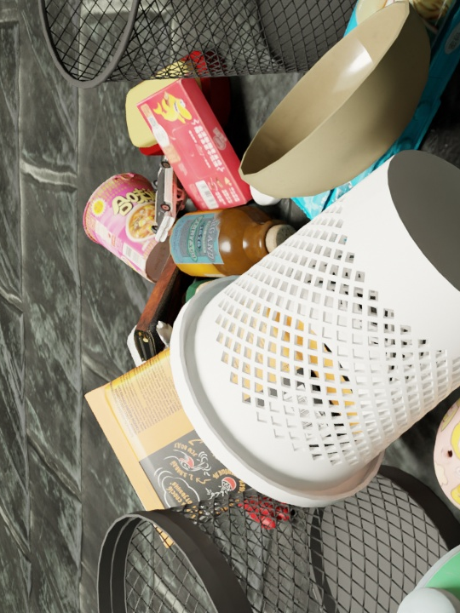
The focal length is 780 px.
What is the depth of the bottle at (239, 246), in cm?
74.6
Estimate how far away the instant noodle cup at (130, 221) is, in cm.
88.7
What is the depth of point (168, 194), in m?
0.817
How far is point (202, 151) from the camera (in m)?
0.768
